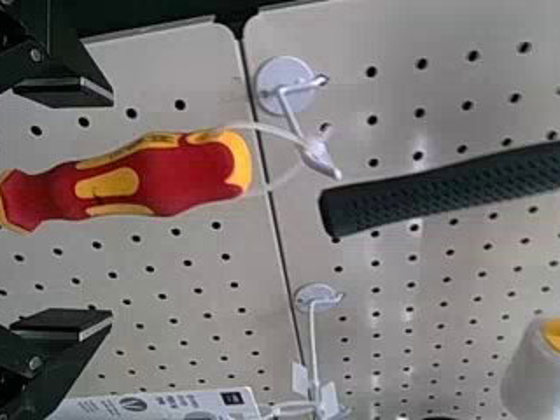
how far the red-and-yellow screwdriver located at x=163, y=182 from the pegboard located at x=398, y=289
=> 23.7 cm
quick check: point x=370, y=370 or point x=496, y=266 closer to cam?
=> point x=496, y=266
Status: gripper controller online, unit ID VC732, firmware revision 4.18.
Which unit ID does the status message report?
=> VC732
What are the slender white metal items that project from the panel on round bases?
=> Pegboard hooks
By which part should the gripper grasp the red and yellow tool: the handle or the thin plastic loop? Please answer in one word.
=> Handle
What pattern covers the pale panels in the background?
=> Rows of round holes
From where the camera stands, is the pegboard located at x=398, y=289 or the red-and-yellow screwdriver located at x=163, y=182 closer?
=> the red-and-yellow screwdriver
